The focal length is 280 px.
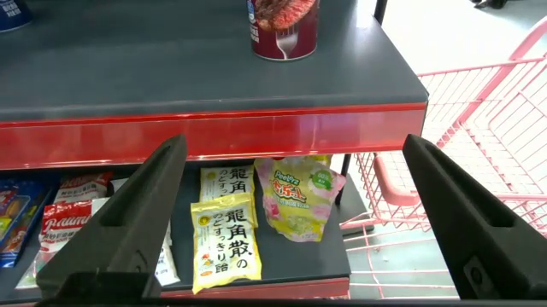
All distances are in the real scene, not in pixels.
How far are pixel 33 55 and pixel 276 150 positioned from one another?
256 mm

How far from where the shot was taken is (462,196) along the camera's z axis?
8.6cm

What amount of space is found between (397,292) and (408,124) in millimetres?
786

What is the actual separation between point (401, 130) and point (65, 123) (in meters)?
0.273

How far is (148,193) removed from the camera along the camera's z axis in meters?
0.086

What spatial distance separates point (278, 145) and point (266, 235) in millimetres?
293

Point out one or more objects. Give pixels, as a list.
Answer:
- pink cart (479, 146)

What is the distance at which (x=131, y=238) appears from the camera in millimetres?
73

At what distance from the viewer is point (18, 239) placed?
1.642 ft

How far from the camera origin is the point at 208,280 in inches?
17.25

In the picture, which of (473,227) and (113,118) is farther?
(113,118)

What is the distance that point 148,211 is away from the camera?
0.273ft

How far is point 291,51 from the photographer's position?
10.16 inches

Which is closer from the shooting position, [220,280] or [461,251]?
[461,251]

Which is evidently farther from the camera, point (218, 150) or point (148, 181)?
point (218, 150)

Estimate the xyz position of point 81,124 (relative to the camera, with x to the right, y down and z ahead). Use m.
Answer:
(-0.147, -0.021, 0.216)

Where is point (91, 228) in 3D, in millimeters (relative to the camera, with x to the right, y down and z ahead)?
(-47, 20, 73)

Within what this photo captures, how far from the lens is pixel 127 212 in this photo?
80 mm
